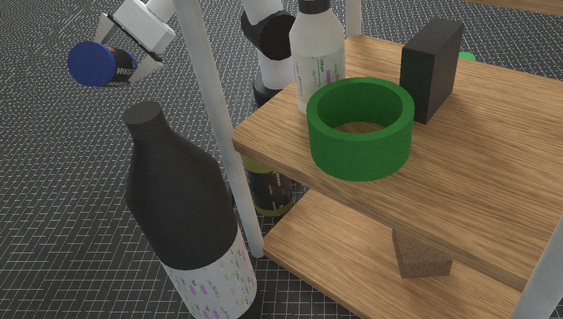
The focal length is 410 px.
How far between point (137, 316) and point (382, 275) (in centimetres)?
32.0

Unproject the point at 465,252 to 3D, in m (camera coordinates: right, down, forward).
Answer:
(0.136, 0.069, 0.306)

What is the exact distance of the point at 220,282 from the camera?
1.388 ft

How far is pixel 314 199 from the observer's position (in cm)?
62.3

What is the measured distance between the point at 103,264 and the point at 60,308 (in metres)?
0.08

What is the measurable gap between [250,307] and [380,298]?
6.13 inches

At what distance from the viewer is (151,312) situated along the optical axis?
0.54 m

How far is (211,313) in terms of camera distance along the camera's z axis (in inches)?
17.96

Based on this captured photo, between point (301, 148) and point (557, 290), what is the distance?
23.5 cm

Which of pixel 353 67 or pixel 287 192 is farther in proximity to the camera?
pixel 287 192

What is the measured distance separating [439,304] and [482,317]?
0.151 feet

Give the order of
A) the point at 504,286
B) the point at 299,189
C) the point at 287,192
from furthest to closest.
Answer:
the point at 299,189 → the point at 287,192 → the point at 504,286

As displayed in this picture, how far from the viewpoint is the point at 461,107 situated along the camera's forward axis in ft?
1.40

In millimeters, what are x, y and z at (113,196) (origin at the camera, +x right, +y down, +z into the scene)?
(-288, 63, 710)

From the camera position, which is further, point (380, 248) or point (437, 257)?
point (380, 248)

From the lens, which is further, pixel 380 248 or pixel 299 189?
pixel 299 189

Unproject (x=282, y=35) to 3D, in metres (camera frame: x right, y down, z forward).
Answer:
(0.002, -0.219, 0.733)

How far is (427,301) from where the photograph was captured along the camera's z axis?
48.6 cm

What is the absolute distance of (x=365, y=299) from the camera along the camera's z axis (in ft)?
1.63

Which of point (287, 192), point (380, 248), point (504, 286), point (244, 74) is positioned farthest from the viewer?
point (244, 74)

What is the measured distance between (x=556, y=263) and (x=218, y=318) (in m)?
0.34

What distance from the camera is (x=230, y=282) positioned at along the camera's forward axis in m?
0.43

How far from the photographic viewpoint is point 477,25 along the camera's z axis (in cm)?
96.9
